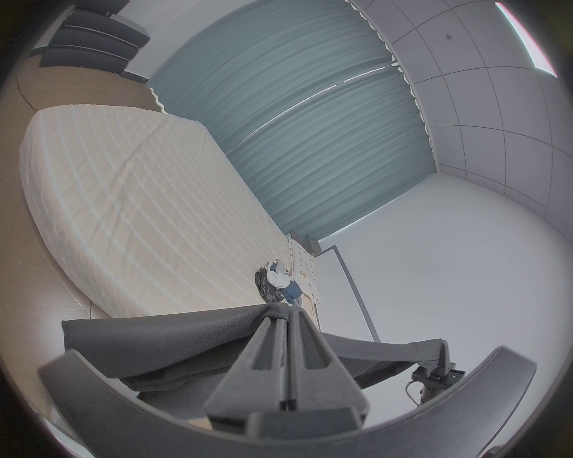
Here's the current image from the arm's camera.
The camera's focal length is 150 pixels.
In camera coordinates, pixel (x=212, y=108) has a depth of 4.6 feet.
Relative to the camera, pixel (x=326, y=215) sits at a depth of 6.9 feet.
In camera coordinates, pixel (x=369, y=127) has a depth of 5.1 feet.
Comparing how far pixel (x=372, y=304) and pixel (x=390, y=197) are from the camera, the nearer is pixel (x=372, y=304).
